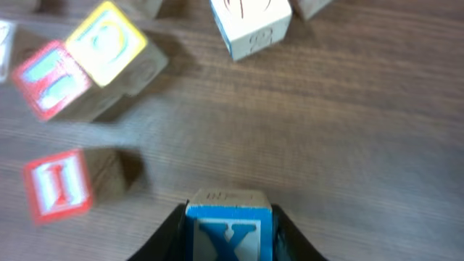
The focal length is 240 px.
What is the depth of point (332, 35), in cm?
12.6
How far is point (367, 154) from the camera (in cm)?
12.6
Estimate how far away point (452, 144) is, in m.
0.12
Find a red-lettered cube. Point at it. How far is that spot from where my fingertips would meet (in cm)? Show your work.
Where the fingertips would meet: pixel (229, 216), depth ≈ 9.5 cm
Red-lettered cube: pixel (75, 178), depth ≈ 10.9 cm
Forward = object depth - fingertip depth = 10.9 - 9.5 = 1.4 cm
Right of the fingertips ≈ -7.2 cm
Down from the fingertips ≈ -1.2 cm
Distance = sqrt(forward^2 + right^2 + down^2) = sqrt(1.4^2 + (-7.2)^2 + (-1.2)^2) = 7.4 cm
